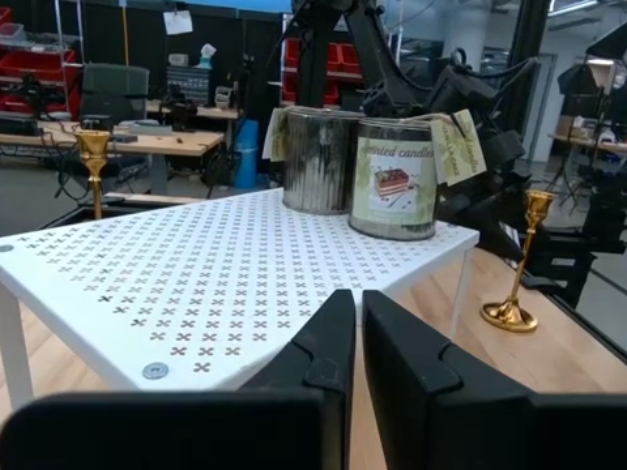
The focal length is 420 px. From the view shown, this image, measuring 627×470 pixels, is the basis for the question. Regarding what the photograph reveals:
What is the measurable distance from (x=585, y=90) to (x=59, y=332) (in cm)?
386.8

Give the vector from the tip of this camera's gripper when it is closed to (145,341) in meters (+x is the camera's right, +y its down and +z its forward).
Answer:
(-0.085, 0.026, 0.075)

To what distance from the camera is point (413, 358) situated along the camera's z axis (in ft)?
0.224

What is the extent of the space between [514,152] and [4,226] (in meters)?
3.053

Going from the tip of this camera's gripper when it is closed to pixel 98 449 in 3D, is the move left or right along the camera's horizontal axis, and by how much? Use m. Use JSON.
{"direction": "left", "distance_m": 0.030}

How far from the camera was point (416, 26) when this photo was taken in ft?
11.631

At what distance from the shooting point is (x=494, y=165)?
19.06 inches

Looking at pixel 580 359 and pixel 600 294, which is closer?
pixel 580 359

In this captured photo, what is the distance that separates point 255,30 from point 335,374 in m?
3.735

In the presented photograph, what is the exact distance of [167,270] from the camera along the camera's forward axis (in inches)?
9.96

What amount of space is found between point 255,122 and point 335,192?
310.2 centimetres

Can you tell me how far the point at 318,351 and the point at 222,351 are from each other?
121 millimetres

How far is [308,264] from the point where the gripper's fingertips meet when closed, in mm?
171

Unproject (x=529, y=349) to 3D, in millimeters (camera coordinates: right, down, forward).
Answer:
(238, 126, 456)

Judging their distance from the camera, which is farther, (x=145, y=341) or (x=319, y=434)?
(x=145, y=341)

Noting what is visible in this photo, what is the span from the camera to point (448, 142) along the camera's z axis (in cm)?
31.3

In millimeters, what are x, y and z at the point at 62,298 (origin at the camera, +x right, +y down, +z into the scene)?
(-126, 32, 212)

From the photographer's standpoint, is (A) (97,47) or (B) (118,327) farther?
(A) (97,47)

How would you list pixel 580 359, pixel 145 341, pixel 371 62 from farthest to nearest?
pixel 371 62 → pixel 580 359 → pixel 145 341

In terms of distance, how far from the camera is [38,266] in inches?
9.56

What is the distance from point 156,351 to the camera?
0.582 ft

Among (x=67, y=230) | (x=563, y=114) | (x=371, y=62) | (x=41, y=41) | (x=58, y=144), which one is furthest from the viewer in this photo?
(x=563, y=114)

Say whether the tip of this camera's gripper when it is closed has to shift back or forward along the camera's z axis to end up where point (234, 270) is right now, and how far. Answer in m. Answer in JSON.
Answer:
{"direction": "forward", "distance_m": 0.152}

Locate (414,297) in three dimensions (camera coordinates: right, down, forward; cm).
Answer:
(13.3, 8.2, 55.4)

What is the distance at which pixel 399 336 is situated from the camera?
0.253 feet

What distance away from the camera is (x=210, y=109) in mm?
3223

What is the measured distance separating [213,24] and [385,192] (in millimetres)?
3521
